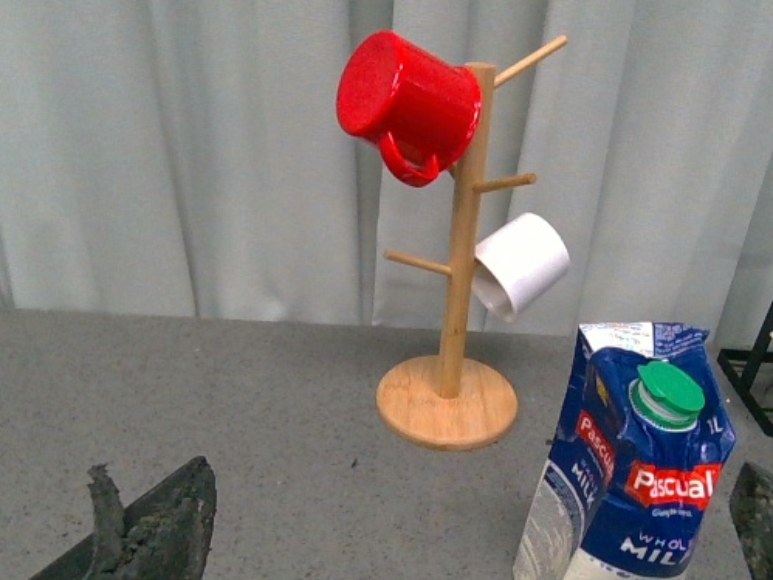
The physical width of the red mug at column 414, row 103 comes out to 9 centimetres.
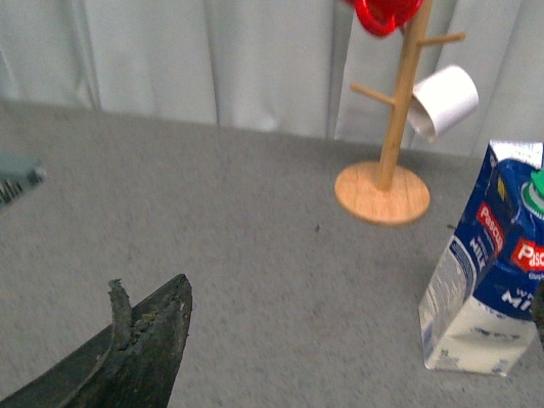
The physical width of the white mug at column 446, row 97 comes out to 6 centimetres.
